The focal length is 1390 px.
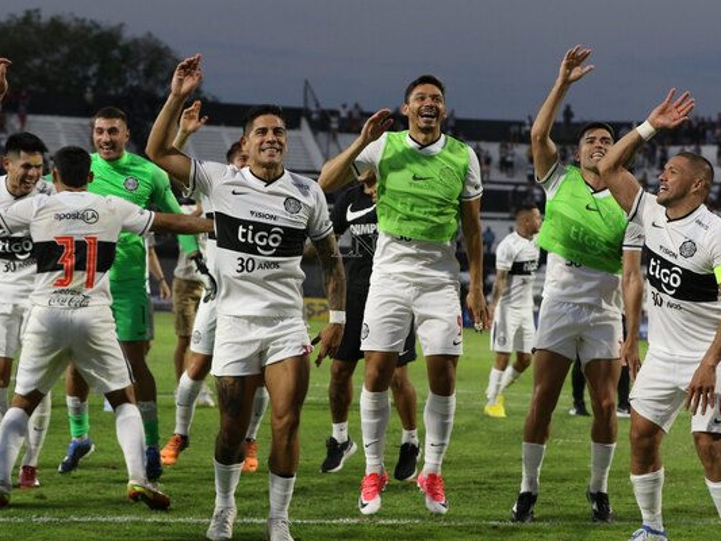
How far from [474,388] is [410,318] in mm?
11183

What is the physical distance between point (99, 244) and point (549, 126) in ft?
9.60

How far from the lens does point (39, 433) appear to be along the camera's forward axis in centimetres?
988

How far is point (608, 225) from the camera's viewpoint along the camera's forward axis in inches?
355

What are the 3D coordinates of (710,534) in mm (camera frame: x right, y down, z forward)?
(2160, 1631, 8549)

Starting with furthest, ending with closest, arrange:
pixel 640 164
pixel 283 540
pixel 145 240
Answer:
pixel 640 164 > pixel 145 240 > pixel 283 540

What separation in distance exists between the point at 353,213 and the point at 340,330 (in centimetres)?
327

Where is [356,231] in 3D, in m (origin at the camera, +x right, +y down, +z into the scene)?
(-0.03, -0.31, 11.30)

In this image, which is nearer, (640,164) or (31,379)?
(31,379)

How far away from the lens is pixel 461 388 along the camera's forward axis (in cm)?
2042

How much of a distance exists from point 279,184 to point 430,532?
2310 mm

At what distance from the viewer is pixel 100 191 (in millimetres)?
10356

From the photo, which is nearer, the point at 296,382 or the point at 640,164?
the point at 296,382

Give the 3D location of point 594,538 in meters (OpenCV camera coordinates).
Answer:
(1.40, 1.61, 8.32)

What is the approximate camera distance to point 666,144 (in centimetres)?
6200

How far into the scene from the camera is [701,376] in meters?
7.28

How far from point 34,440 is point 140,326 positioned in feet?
3.92

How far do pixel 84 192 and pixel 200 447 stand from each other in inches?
170

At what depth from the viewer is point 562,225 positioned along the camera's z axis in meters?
9.15

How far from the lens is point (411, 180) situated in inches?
362

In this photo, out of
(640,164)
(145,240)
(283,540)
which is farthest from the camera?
(640,164)

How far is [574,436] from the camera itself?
14.3m

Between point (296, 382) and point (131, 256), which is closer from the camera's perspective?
point (296, 382)
